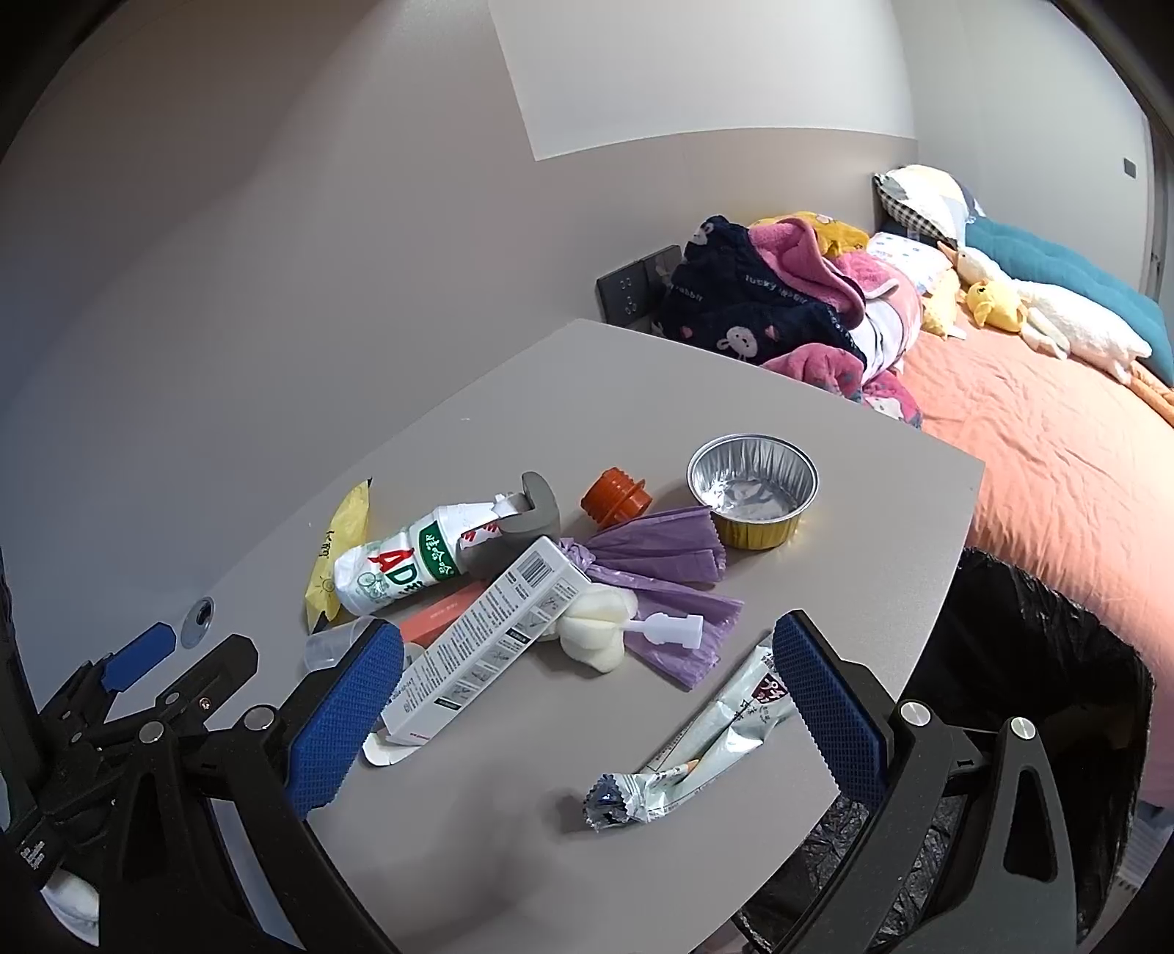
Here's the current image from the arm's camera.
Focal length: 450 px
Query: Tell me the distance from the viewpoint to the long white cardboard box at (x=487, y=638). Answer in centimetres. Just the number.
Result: 21.5
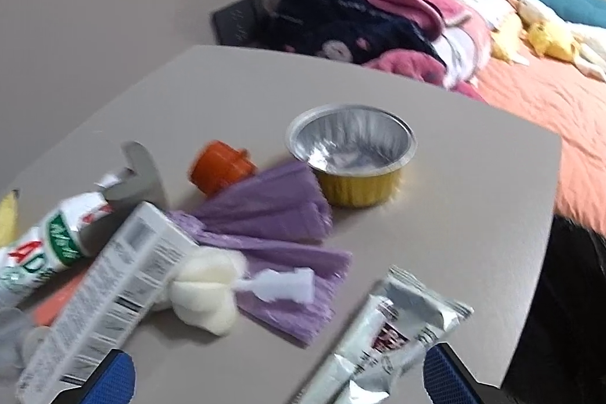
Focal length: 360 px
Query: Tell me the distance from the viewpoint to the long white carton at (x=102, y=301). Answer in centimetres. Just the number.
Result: 16.1
